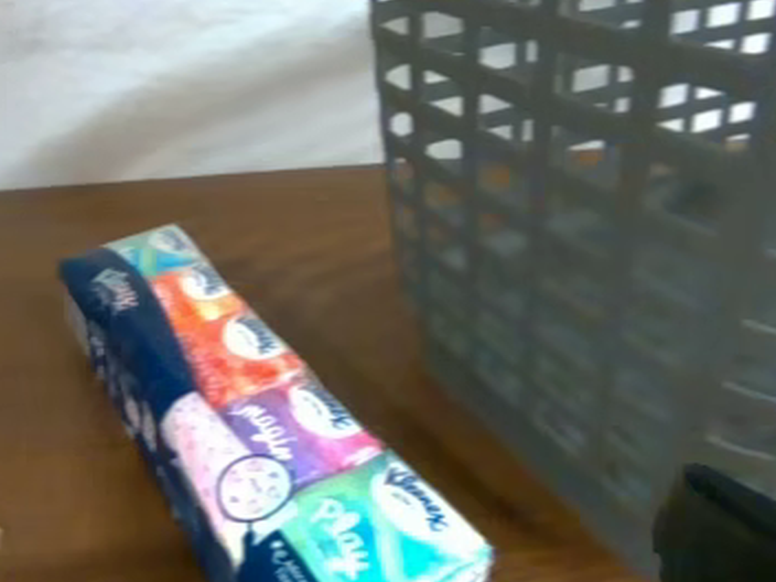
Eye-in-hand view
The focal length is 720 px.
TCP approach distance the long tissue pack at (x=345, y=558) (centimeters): 9
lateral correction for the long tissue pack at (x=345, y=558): right
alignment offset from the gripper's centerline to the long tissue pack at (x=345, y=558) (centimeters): 1 right and 11 down
